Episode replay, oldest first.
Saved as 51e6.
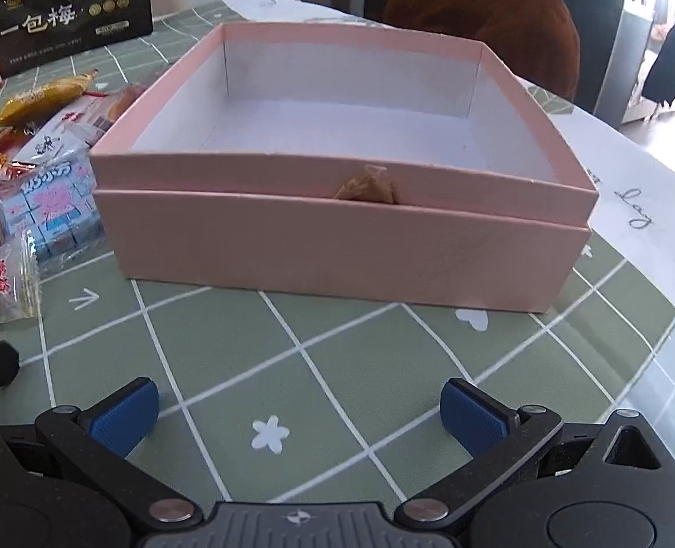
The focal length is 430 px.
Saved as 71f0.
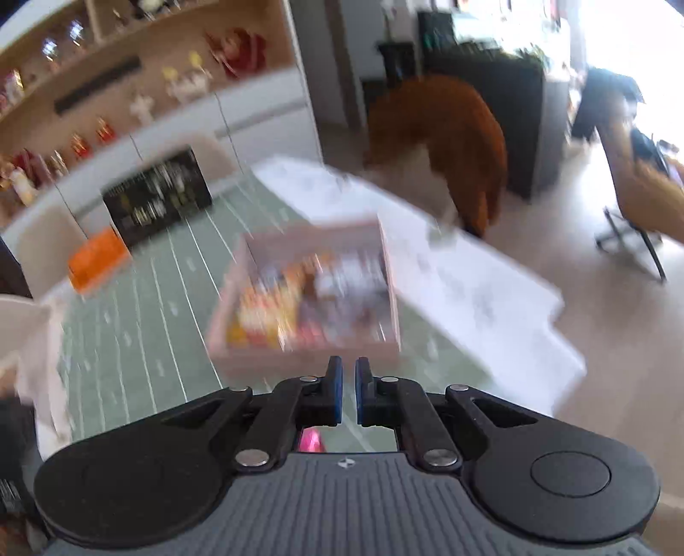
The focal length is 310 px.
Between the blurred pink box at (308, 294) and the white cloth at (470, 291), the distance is 8.0 inches.
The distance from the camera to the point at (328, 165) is 99.3 inches.
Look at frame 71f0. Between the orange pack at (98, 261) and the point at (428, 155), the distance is 37.3 inches.
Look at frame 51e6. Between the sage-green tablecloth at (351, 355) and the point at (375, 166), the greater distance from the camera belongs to the sage-green tablecloth at (351, 355).
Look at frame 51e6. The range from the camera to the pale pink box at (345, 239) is 6.3 inches.
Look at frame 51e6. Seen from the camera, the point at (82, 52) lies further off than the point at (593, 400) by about 11.8 inches.
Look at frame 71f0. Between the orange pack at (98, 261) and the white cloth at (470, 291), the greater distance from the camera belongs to the orange pack.
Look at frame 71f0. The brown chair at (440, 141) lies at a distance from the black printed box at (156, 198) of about 31.6 inches.
